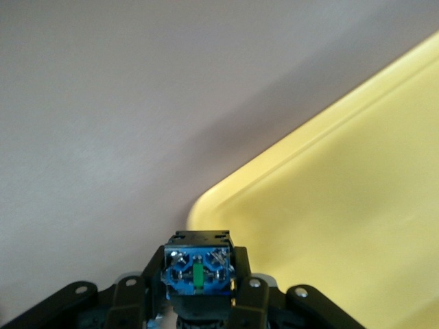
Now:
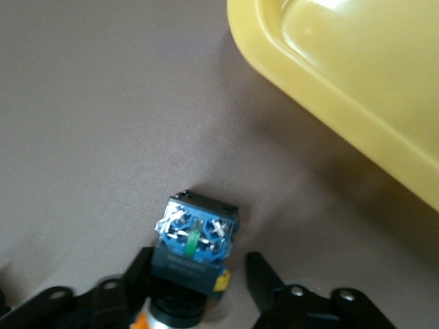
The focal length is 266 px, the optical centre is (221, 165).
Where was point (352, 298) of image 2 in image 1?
on the gripper
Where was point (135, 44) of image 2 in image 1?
[133, 185]
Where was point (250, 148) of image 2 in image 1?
hidden
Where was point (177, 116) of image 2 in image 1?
[148, 236]
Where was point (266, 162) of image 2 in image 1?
hidden
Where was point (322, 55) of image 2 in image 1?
[240, 230]
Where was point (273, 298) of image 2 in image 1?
on the gripper
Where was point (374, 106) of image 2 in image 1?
[259, 264]
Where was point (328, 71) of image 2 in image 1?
[241, 239]
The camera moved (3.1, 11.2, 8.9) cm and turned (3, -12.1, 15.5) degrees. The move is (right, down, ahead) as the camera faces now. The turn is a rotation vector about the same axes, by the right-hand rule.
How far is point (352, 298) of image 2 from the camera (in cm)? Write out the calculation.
Match in image 1: it moves with the camera, so can't triangulate
Estimated depth ≈ 10.5 cm
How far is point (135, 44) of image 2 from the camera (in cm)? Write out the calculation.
Match in image 1: (133, 185)
Lens distortion: small
Without the rotation = (133, 185) rotated by (-3, 12.1, -15.5) degrees = (201, 212)
Disparity in y = 212 − 44 = 168 px
Pixels from centre = 212 − 165 = 47 px
Depth = (focal length × move down − pixels from centre × move ahead) ÷ disparity = (266 × 11.2 − 47 × 8.9) ÷ 168 = (2979.2 − 418.3) ÷ 168 = 2560.9 ÷ 168 = 15.2 cm
